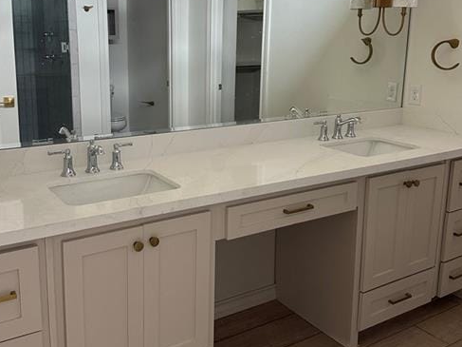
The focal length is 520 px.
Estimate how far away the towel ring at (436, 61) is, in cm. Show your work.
Endpoints: (445, 39), (445, 71)
True size ≈ 17.5 cm
Apparent size = 71 - 39 = 32 px
Depth = focal length * true size / apparent size = 520 * 17.5 / 32 = 284.4 cm
